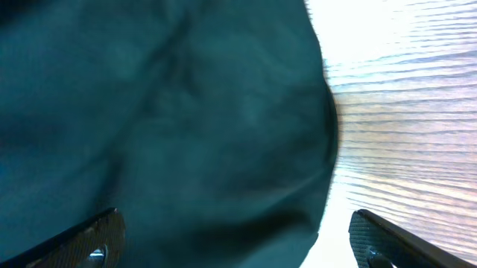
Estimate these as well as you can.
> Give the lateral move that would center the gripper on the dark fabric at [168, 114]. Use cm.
The off-center distance of the dark fabric at [168, 114] from the gripper centerline is 8.0 centimetres left.
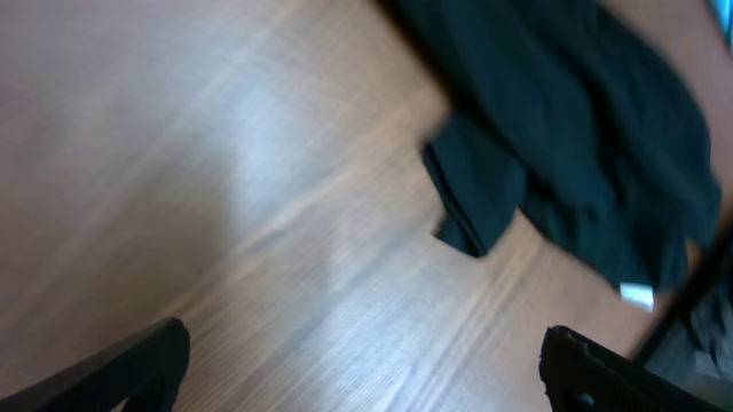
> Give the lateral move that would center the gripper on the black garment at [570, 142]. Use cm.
The off-center distance of the black garment at [570, 142] from the gripper centerline is 18.0 centimetres right.
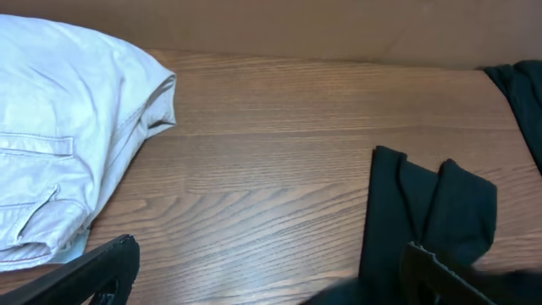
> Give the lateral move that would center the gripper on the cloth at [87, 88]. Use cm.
The off-center distance of the cloth at [87, 88] from the gripper centerline is 19.3 centimetres left.
